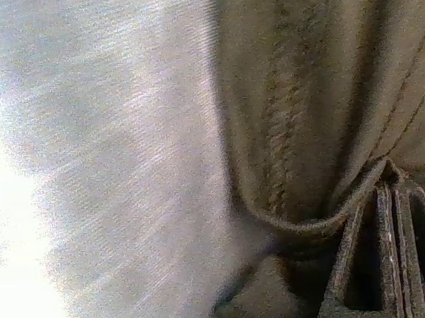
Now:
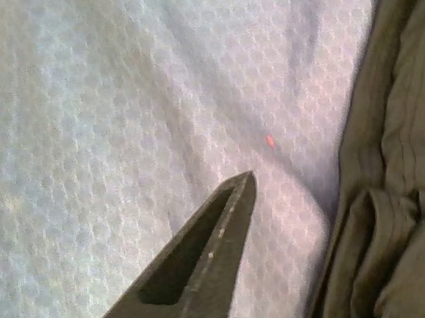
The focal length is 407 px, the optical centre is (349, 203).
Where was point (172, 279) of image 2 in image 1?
on the gripper
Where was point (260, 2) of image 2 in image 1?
out of view
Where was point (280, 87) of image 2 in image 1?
out of view
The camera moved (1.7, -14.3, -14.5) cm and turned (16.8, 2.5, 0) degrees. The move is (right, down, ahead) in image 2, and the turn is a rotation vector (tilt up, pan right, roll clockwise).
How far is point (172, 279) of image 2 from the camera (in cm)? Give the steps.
Match in image 1: it moves with the camera, so can't triangulate
Estimated depth ≈ 8.7 cm
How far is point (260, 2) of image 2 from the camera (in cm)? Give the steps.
Match in image 1: out of view, so can't triangulate
Estimated depth ≈ 19.0 cm
